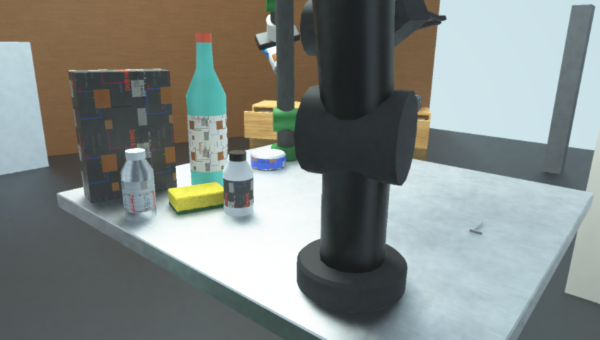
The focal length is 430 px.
Prompt: Next, the distance between the box located at (122, 125) and the bottle located at (206, 118). Measure in cm.
Response: 15.1

Prompt: How far does point (543, 189) lie from the point of view of this shot in cm?
Response: 89.7

Prompt: Looking at this photo, what's the depth of the box located at (122, 125) in cm?
Response: 77.8

Prompt: Seen from the camera, which is farther off, the bottle located at (206, 118) or point (289, 154)?
Response: point (289, 154)

Prompt: Where along the depth axis is point (378, 198), counting from the camera in cm?
Response: 46.5

Prompt: How distant is point (342, 290) from point (414, 3) in cm?
Response: 58.4

Prompt: what depth is point (419, 129) at
Measure in cm.
Response: 183.8

Prompt: What distance separates point (249, 116) from the camera in cm?
Response: 199.7

